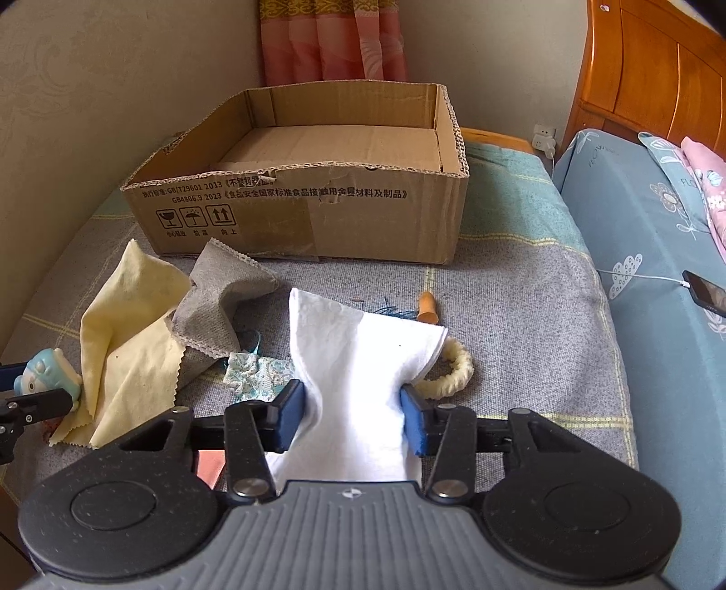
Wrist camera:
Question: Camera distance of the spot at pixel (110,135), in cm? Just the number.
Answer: 33.7

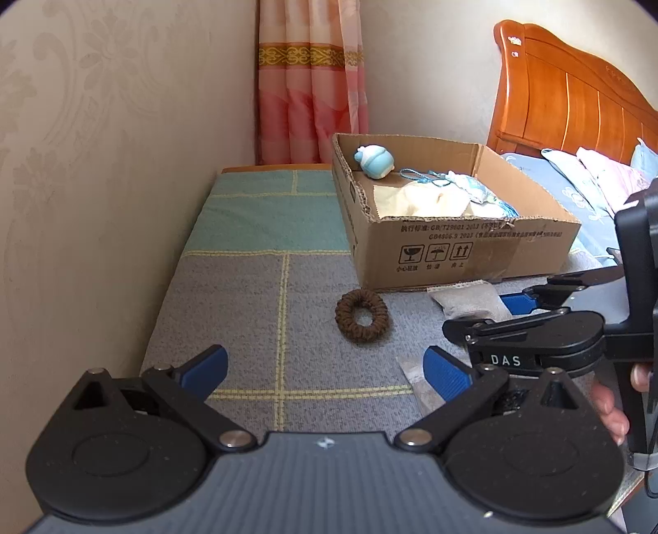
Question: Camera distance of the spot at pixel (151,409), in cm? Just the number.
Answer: 8.0

